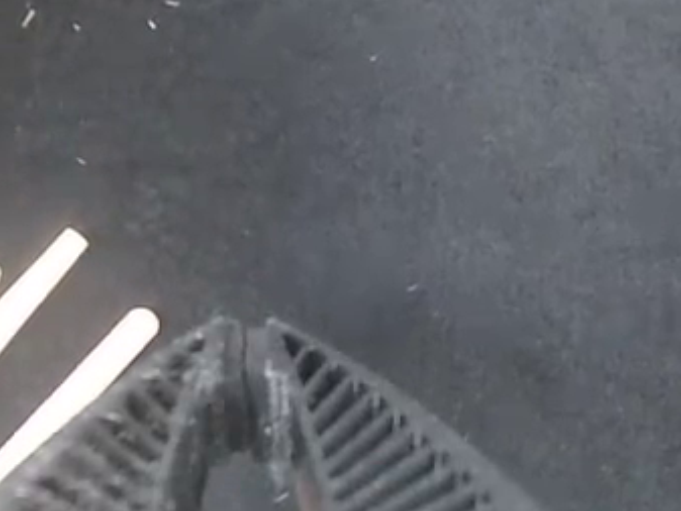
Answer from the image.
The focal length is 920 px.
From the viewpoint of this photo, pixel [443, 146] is 17.3 centimetres away.
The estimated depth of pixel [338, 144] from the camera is 16.9 centimetres.
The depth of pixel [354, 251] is 16.5 centimetres.
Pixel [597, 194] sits 17.7 centimetres from the camera.
